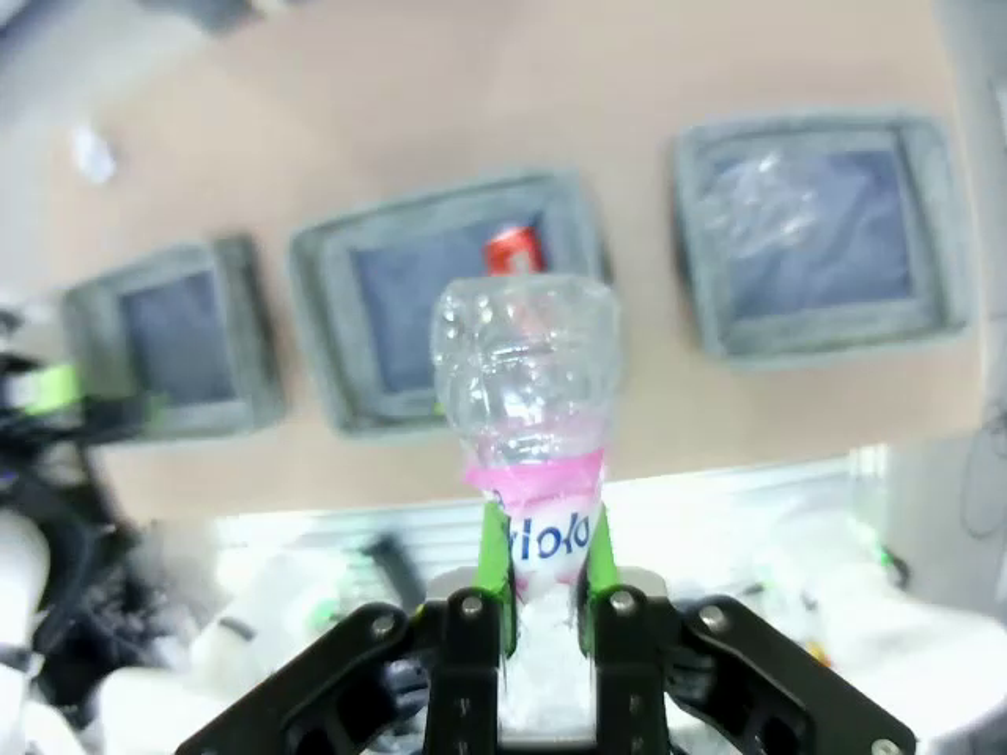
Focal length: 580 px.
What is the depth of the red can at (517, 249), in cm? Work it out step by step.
Actual span ≈ 5.0 cm
Opposite edges: (487, 255), (540, 246)
Apparent span = √((540 − 487)² + (255 − 246)²) = 54 px
Distance from the camera = focal length × actual span ÷ apparent span = 580 × 5.0 ÷ 54 = 53.7 cm
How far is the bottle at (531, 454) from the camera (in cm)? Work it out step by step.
Actual span ≈ 6.9 cm
Opposite edges: (521, 276), (539, 592)
Apparent span = √((539 − 521)² + (592 − 276)²) = 317 px
Distance from the camera = focal length × actual span ÷ apparent span = 580 × 6.9 ÷ 317 = 12.6 cm
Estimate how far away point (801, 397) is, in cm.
54.8
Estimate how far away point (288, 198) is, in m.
0.585
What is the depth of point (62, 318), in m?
0.579
